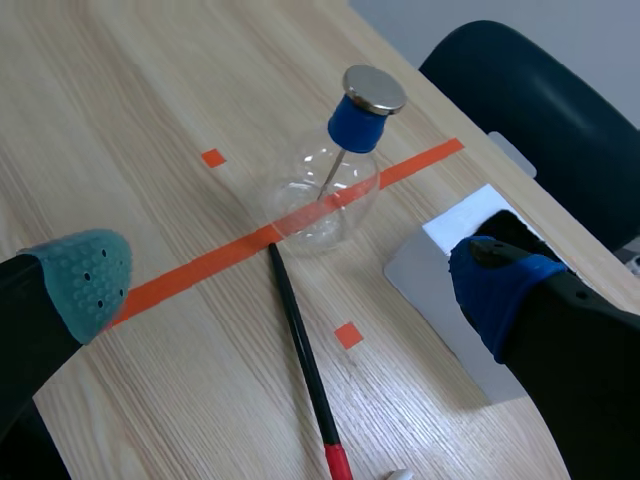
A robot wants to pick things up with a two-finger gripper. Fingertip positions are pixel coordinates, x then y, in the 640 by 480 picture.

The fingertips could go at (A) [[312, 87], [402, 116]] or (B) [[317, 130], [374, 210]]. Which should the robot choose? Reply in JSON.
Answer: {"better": "A", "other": "slips"}

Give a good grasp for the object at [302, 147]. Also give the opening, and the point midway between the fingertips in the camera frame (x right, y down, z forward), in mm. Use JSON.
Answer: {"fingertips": [[331, 87], [379, 156]], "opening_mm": 73, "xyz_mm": [21, -87, 289]}

